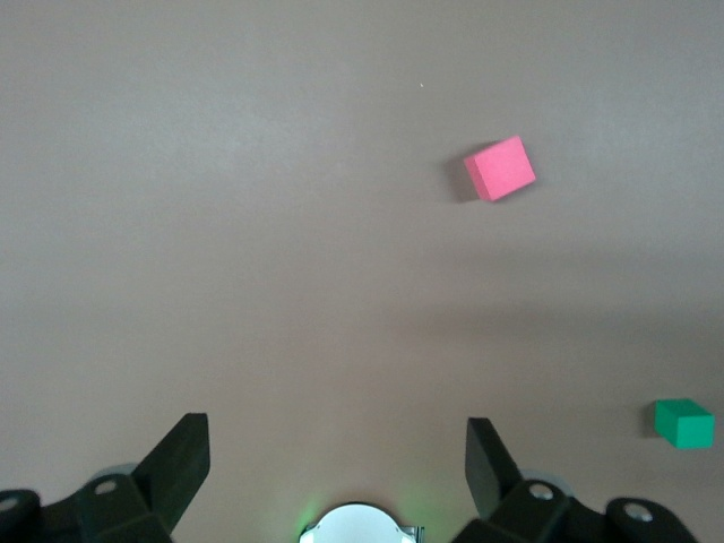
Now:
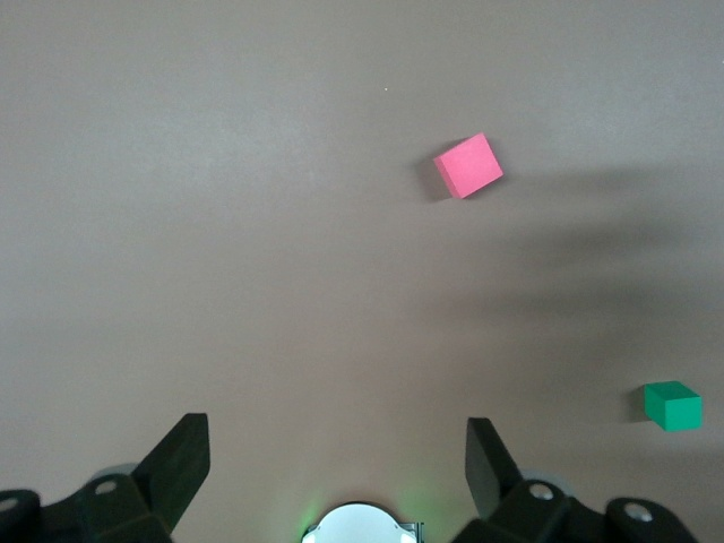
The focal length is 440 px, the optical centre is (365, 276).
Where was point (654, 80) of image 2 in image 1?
[690, 96]
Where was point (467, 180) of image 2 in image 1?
[499, 183]
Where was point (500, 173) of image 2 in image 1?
[533, 178]
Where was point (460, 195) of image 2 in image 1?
[491, 197]
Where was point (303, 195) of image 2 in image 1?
[329, 186]
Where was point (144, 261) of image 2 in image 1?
[159, 243]
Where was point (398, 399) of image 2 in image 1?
[409, 401]
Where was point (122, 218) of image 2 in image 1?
[141, 197]
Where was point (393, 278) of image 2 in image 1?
[413, 277]
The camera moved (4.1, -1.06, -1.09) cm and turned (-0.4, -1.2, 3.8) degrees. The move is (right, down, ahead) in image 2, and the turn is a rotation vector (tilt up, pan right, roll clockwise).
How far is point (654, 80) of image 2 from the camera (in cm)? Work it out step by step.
In image 1: (690, 96)
Lens distortion: small
Without the rotation = (690, 96) rotated by (0.4, 1.2, -3.8) degrees = (692, 68)
Shift in x = 692 − 654 = 38 px
Pixels from centre = 692 − 365 = 327 px
Depth = (focal length × move right − pixels from centre × move ahead) ÷ shift = (440 × 4.1 − 327 × (-1.09)) ÷ 38 = (1804 − (-356.43)) ÷ 38 = 2160.43 ÷ 38 = 56.9 cm
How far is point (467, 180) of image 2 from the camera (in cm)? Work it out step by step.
In image 1: (499, 183)
Lens distortion: small
Without the rotation = (499, 183) rotated by (0.4, 1.2, -3.8) degrees = (503, 170)
Shift in x = 503 − 467 = 36 px
Pixels from centre = 503 − 365 = 138 px
Depth = (focal length × move right − pixels from centre × move ahead) ÷ shift = (440 × 4.1 − 138 × (-1.09)) ÷ 36 = (1804 − (-150.42)) ÷ 36 = 1954.42 ÷ 36 = 54.3 cm
